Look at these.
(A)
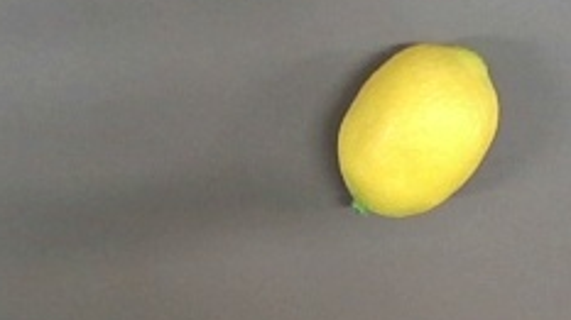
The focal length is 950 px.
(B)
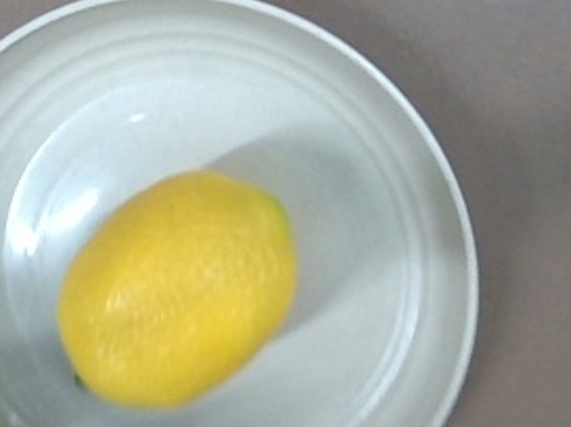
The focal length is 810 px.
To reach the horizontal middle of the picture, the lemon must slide right.
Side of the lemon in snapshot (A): right.
